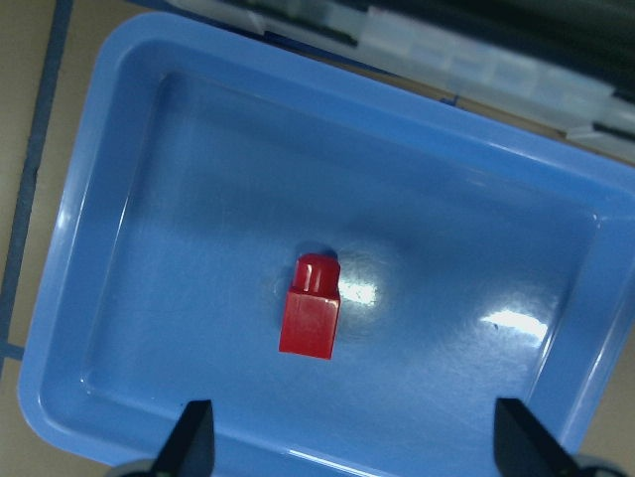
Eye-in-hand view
In the real scene, the surface at <319, 128> and the surface at <126, 406> are separated by 8.7 inches, point to point.
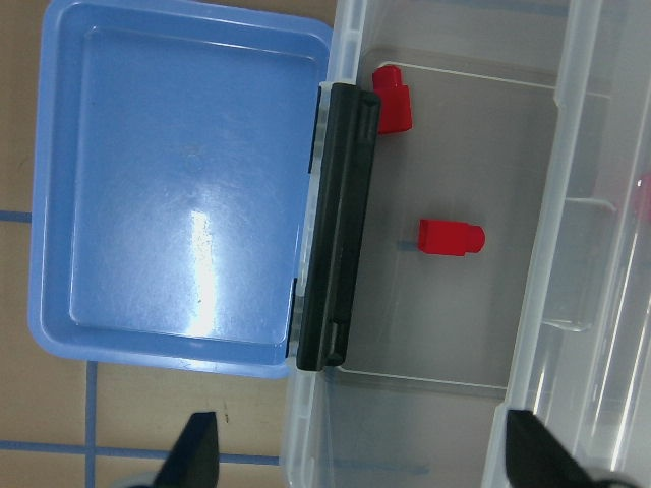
In the real scene, the surface at <22, 263> and the surface at <117, 225> are separated by 4.0 inches, point to point.
